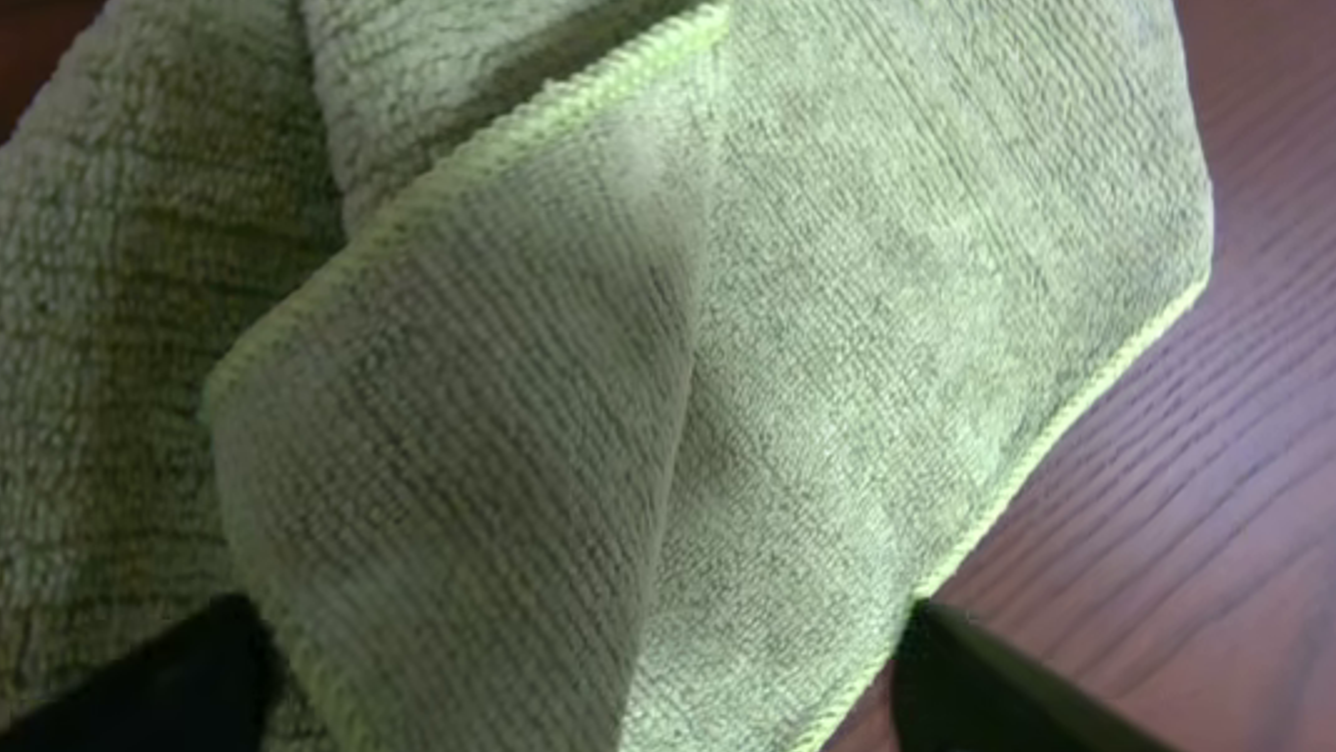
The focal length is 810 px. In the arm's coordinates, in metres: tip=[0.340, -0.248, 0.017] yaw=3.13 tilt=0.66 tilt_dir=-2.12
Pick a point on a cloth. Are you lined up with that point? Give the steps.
Cloth: pixel (810, 246)
Going straight down, the gripper lands at: (567, 638)
Gap right in the image: about 0.052 m
Gap up in the image: about 0.057 m
Image right, in the arm's axes = (cos(yaw), sin(yaw)) = (cos(3.13), sin(3.13)) = (-1.000, 0.012)
Image up, in the arm's axes = (-sin(yaw), cos(yaw)) = (-0.012, -1.000)
Move = gap right * image right + gap up * image up = 0.052 * (-1.000, 0.012) + 0.057 * (-0.012, -1.000) = (-0.053, -0.056) m
Target = tip + move = (0.340, -0.248) + (-0.053, -0.056) = (0.287, -0.304) m
Length of the move = sqrt((-0.053)^2 + (-0.056)^2) = 0.077 m
Lined up (within 0.02 m)? 0.077 >= 0.02, so no
